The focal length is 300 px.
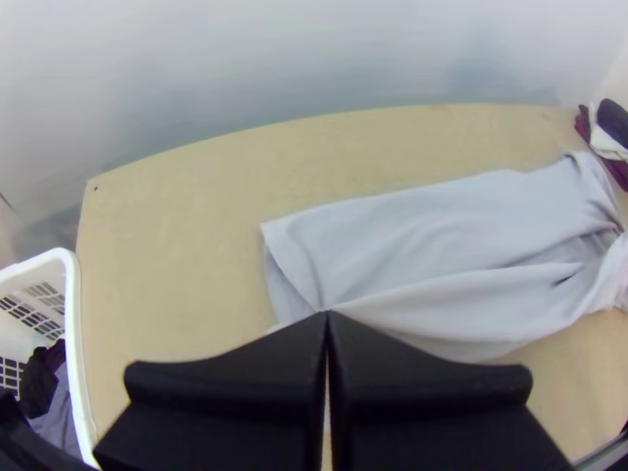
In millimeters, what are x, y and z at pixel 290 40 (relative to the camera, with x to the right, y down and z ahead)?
(-41, -323, 422)

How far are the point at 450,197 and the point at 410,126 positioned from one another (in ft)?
0.479

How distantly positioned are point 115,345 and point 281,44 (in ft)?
1.611

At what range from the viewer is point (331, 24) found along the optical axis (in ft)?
1.353

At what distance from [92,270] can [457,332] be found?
42.9cm

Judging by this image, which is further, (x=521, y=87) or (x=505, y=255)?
(x=521, y=87)

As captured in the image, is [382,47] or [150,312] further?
[382,47]

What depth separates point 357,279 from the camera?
30.1cm

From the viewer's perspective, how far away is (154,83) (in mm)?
406

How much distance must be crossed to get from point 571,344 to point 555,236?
14.7 cm

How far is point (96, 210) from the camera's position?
0.347 metres

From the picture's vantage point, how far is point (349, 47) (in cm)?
45.8

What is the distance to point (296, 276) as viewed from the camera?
30.4 centimetres

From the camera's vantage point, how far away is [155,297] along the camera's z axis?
290 millimetres

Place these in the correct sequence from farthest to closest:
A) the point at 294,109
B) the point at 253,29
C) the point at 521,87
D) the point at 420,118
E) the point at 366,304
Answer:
the point at 521,87
the point at 294,109
the point at 420,118
the point at 253,29
the point at 366,304

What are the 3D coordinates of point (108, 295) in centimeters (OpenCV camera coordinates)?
(-24.1, 6.8, 28.8)

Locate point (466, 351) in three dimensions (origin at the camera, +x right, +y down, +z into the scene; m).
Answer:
(0.158, 0.120, 0.269)

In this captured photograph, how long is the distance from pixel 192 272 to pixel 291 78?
381 millimetres

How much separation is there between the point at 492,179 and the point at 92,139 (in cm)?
68.9

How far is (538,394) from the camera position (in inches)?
9.16

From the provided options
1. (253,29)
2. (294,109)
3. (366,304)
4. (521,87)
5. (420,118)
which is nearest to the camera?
(366,304)

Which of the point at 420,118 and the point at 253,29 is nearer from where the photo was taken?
the point at 253,29

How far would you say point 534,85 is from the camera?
60.7 cm
